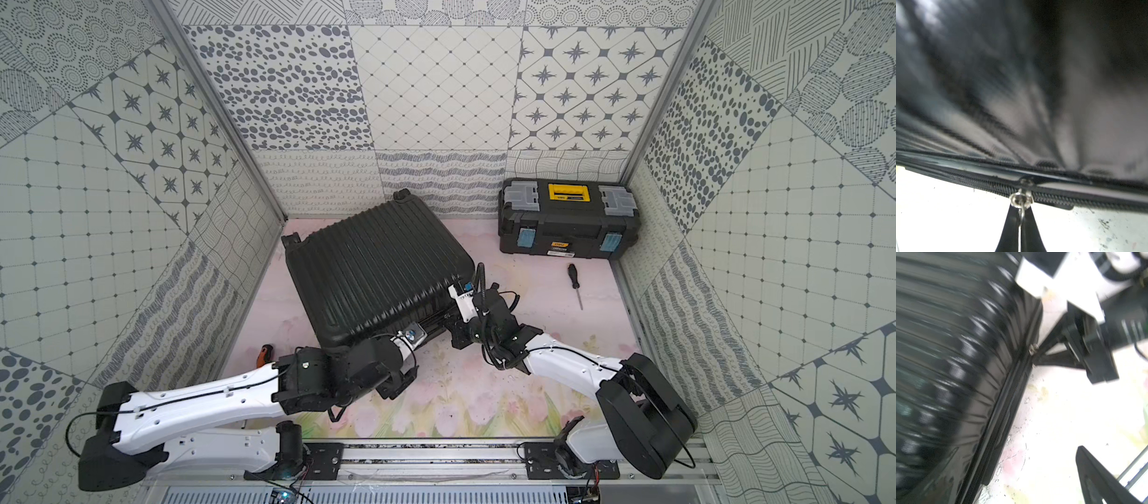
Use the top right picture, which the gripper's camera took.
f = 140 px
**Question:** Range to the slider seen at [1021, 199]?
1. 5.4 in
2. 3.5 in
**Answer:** 2. 3.5 in

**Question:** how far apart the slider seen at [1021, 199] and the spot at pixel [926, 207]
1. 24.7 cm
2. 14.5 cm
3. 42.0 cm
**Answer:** 1. 24.7 cm

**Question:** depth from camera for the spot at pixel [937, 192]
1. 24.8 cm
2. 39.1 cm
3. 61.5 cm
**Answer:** 1. 24.8 cm

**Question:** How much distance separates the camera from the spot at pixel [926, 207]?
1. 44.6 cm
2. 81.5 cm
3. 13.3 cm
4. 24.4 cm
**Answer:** 4. 24.4 cm

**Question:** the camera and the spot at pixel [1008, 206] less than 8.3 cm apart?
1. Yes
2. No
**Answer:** 2. No

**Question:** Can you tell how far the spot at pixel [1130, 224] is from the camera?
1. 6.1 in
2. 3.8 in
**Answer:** 1. 6.1 in

